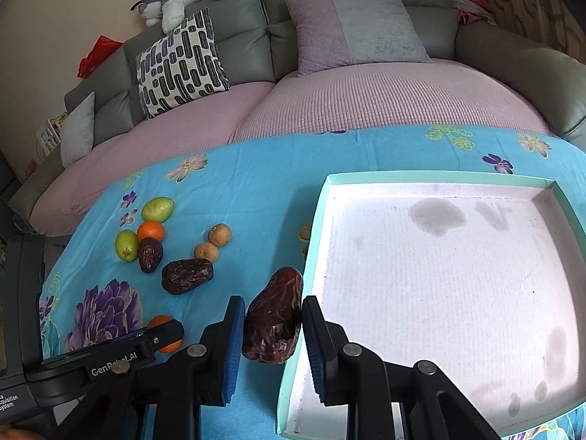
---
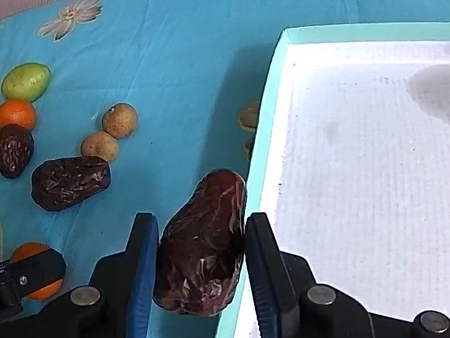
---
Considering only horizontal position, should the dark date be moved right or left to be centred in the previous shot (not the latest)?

right

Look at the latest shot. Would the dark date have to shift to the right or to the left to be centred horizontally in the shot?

right

